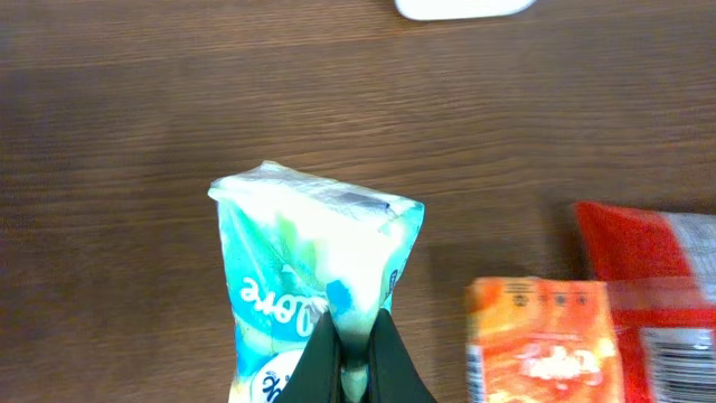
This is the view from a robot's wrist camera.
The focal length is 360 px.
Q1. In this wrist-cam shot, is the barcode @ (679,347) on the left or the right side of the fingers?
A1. The barcode @ (679,347)? right.

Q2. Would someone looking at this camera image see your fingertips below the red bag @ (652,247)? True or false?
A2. True.

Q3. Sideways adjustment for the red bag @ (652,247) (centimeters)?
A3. Should be 12.4 cm to the right.

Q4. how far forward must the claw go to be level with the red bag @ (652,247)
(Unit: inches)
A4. That'd be 2.2 in.

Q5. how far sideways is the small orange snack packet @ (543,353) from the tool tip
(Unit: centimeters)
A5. Approximately 7.2 cm to the right.

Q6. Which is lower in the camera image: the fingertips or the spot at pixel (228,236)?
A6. In the camera image, the fingertips appear lower than the spot at pixel (228,236).

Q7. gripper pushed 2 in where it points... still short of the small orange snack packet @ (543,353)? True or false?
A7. false

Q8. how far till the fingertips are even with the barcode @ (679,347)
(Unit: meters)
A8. About 0.027 m, forward only.

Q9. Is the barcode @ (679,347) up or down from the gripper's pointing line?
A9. Go down.

